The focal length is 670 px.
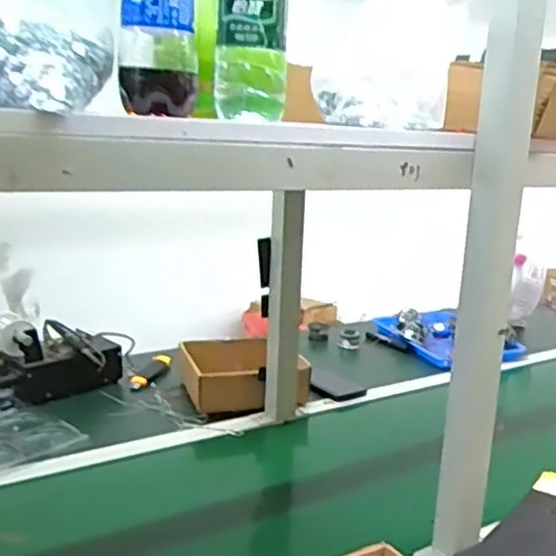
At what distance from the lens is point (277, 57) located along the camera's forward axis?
0.611 metres

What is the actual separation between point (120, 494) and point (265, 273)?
1.347ft

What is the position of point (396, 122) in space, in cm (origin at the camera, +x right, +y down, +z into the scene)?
(12.3, -16.0, 68.6)

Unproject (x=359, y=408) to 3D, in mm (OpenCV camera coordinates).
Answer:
(151, 238, 1210)

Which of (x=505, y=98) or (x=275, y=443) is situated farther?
(x=275, y=443)

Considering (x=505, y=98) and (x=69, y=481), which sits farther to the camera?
(x=69, y=481)

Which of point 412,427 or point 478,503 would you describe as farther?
point 412,427

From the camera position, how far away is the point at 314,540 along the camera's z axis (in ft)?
3.547

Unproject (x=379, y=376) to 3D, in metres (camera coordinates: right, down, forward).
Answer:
(0.240, 0.231, 1.547)

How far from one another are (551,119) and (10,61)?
53.7 cm

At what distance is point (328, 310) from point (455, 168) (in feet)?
6.978

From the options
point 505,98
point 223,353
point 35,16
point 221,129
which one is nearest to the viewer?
point 35,16

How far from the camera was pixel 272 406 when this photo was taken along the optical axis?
3.779 ft

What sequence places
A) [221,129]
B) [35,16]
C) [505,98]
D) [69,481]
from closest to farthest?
[35,16] → [221,129] → [505,98] → [69,481]

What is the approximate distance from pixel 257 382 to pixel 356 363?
17.09 inches

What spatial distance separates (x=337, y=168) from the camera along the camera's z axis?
0.628 metres

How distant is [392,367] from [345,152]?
1001 millimetres

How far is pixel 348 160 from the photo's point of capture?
627 mm

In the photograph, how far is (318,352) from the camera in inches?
62.36

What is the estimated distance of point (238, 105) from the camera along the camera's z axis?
0.623 m

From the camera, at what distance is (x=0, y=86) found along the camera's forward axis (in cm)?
50.0

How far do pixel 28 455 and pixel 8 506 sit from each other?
9.9 cm

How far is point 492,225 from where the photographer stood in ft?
2.312
